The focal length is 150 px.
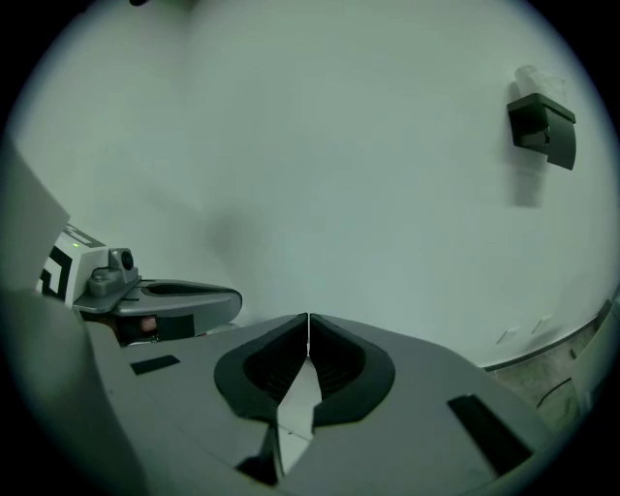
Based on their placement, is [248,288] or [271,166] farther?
[248,288]

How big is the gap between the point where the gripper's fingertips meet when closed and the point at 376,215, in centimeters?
29.9

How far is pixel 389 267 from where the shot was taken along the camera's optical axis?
0.362m

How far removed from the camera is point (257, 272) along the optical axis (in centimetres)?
57.5

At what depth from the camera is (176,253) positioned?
44.3 centimetres

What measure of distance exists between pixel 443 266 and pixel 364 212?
25.5cm

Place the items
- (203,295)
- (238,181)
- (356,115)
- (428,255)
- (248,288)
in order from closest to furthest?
1. (203,295)
2. (356,115)
3. (428,255)
4. (238,181)
5. (248,288)

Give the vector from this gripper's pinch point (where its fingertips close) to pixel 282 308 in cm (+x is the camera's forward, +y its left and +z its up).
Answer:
(51.0, 12.2, -22.9)

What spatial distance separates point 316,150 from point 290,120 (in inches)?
4.32

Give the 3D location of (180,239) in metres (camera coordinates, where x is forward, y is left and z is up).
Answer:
(0.458, 0.508, 0.022)

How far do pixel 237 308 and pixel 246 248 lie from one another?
45.9 cm

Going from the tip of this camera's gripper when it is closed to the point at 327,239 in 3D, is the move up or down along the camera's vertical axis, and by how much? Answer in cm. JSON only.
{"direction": "up", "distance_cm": 6.9}

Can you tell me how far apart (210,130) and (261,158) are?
0.280 meters

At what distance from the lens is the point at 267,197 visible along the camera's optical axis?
414mm

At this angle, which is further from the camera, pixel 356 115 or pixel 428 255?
pixel 428 255

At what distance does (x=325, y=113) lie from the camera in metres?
0.269

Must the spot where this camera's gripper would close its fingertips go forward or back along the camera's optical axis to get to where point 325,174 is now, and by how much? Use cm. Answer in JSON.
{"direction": "forward", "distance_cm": 22.5}

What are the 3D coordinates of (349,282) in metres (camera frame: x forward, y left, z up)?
(0.428, -0.115, -0.112)

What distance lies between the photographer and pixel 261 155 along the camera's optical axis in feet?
1.202

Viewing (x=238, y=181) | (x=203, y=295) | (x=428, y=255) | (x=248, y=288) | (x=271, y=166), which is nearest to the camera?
(x=203, y=295)

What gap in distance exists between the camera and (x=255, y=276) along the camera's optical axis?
592 mm

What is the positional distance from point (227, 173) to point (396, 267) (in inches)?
23.86

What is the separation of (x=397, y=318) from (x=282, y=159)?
59.6 cm

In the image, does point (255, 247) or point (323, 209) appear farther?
point (255, 247)

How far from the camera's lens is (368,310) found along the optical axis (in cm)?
44.4

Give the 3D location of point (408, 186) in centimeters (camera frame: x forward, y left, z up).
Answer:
(27.3, -21.2, 12.9)

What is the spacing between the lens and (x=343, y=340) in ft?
0.218
